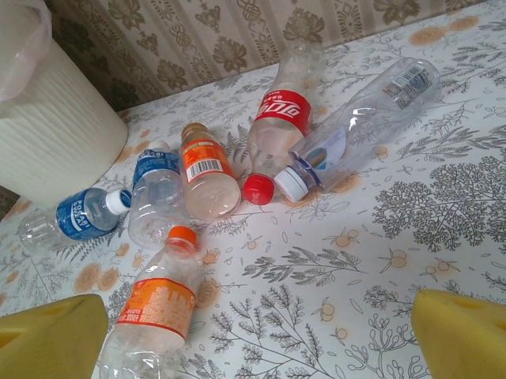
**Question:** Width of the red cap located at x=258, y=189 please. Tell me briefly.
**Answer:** roughly 2.9 cm

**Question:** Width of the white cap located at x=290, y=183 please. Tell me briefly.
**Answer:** roughly 2.1 cm

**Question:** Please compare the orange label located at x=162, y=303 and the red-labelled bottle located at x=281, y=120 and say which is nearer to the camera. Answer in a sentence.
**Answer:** That would be the orange label.

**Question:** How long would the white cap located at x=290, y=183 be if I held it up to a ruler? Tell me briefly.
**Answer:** Maybe 3.1 cm.

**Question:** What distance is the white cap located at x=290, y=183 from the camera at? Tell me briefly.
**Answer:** Around 28.4 cm.

